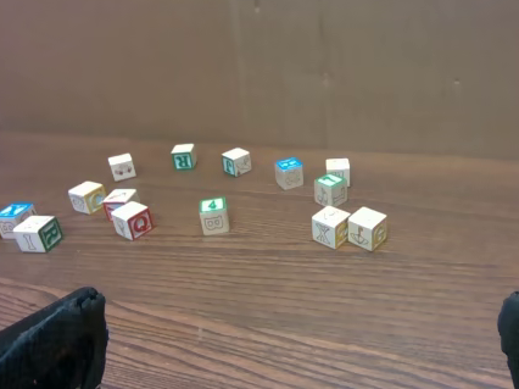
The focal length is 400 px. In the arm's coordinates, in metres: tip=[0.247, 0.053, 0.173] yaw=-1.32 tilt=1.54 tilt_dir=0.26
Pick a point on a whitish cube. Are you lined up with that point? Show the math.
Whitish cube: pixel (330, 218)
Where the gripper would land if lowered vertically: below the image
Offset right in the image: about 0.008 m
Offset up in the image: about 0.274 m
Image right, in the arm's axes = (cos(yaw), sin(yaw)) = (cos(-1.32), sin(-1.32)) = (0.248, -0.969)
Image up, in the arm's axes = (-sin(yaw), cos(yaw)) = (0.969, 0.248)
Move = offset right * image right + offset up * image up = 0.008 * (0.248, -0.969) + 0.274 * (0.969, 0.248) = (0.267, 0.060) m
Goal = tip + move = (0.247, 0.053) + (0.267, 0.060) = (0.514, 0.113) m
Distance to move = sqrt(0.267^2 + 0.060^2) = 0.274 m
Lined up (within 0.02 m)? 0.274 >= 0.02, so no
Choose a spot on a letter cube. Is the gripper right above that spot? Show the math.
Letter cube: pixel (38, 232)
Where the gripper would land if lowered vertically: below the image
Offset right in the image: about -0.305 m
Offset up in the image: about 0.273 m
Image right, in the arm's axes = (cos(yaw), sin(yaw)) = (cos(-1.32), sin(-1.32)) = (0.248, -0.969)
Image up, in the arm's axes = (-sin(yaw), cos(yaw)) = (0.969, 0.248)
Move = offset right * image right + offset up * image up = -0.305 * (0.248, -0.969) + 0.273 * (0.969, 0.248) = (0.189, 0.363) m
Goal = tip + move = (0.247, 0.053) + (0.189, 0.363) = (0.436, 0.416) m
Distance to move = sqrt(0.189^2 + 0.363^2) = 0.409 m
Lined up (within 0.02 m)? 0.409 >= 0.02, so no
